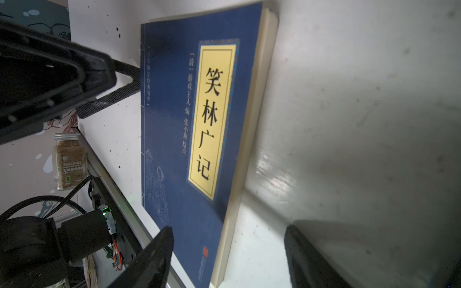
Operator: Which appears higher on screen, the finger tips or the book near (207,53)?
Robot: The book near (207,53).
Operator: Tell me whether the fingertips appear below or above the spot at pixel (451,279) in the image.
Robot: Above.
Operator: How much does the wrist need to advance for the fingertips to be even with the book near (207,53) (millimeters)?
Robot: 49 mm.
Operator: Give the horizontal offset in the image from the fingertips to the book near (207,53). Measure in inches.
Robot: Left by 0.5 in.
